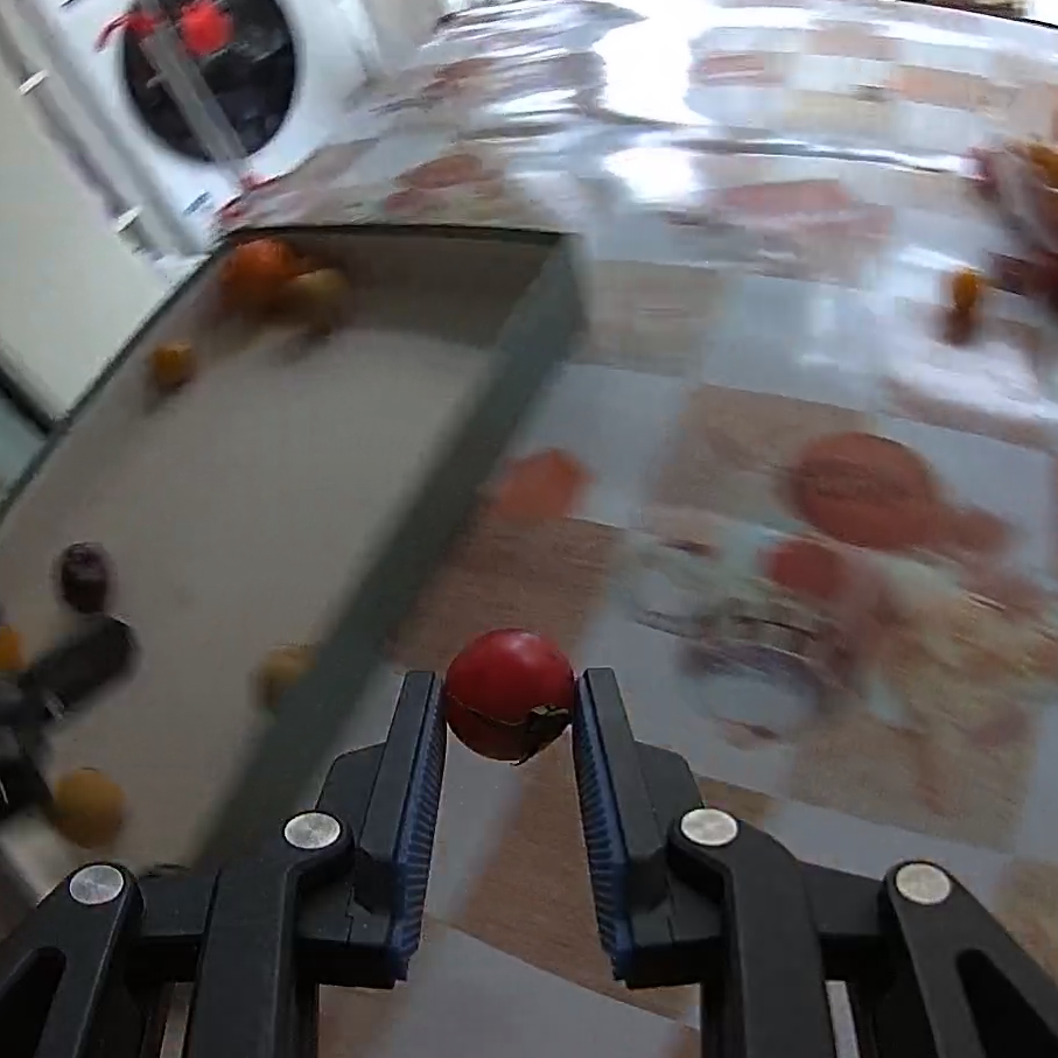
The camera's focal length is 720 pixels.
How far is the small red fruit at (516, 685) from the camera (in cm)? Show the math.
Physical size ~ 2.3 cm
Edge pixels: (461, 741), (555, 647)
Size in the image = sqrt((555 - 461)**2 + (741 - 647)**2) = 133 px
Depth = focal length * physical size / size in the image = 720 * 2.3 / 133 = 12.5 cm
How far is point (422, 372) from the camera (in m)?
0.280
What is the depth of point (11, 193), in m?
0.728
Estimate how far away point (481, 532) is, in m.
0.232
